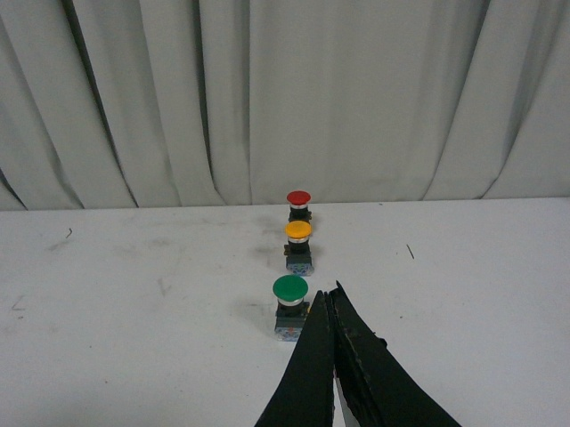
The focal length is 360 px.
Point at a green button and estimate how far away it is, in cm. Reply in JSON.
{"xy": [289, 288], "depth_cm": 38.0}
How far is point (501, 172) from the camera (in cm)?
63.9
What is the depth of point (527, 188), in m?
0.667
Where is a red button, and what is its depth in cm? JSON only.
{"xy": [297, 197], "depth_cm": 56.0}
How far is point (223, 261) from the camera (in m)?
0.545
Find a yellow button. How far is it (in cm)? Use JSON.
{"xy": [297, 229], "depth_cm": 47.6}
